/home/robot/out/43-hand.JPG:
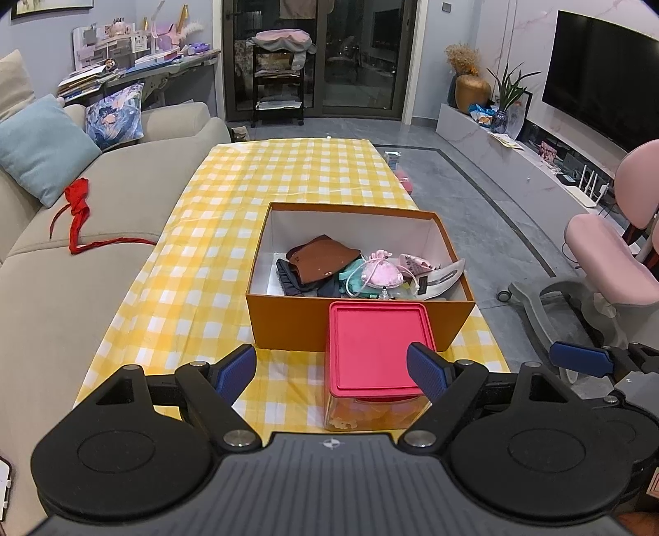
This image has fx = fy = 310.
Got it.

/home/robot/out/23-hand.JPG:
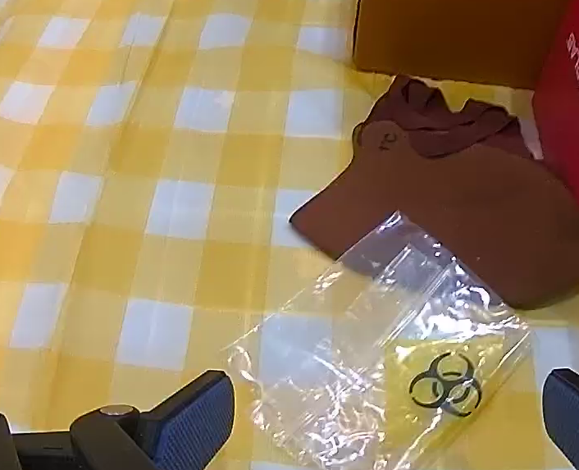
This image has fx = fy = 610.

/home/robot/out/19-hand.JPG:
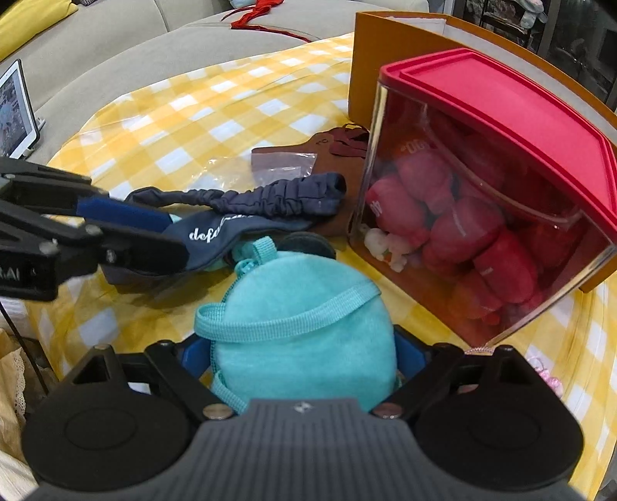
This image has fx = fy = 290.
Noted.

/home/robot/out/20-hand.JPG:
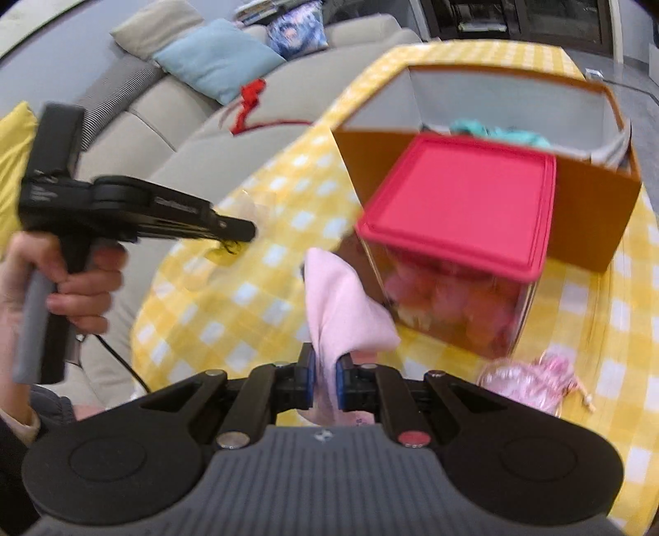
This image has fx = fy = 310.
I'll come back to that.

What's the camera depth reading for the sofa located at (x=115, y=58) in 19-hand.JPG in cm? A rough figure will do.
Around 51 centimetres.
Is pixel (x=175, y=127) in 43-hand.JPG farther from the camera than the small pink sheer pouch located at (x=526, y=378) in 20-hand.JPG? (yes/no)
Yes.
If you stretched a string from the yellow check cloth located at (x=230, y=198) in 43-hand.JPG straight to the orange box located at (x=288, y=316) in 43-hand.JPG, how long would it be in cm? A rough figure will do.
Around 46 centimetres.
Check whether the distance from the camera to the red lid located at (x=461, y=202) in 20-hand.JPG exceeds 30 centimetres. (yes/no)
No.
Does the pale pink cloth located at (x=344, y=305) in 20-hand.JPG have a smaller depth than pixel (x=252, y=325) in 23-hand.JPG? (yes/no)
Yes.
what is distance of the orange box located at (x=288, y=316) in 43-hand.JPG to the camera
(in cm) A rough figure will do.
Around 37 centimetres.
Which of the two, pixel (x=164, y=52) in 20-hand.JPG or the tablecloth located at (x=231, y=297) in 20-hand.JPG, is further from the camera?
Pixel (x=164, y=52) in 20-hand.JPG.
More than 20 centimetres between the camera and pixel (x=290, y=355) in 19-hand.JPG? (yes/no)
No.
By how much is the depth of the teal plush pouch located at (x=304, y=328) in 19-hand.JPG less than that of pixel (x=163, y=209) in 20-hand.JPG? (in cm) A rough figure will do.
6 centimetres.
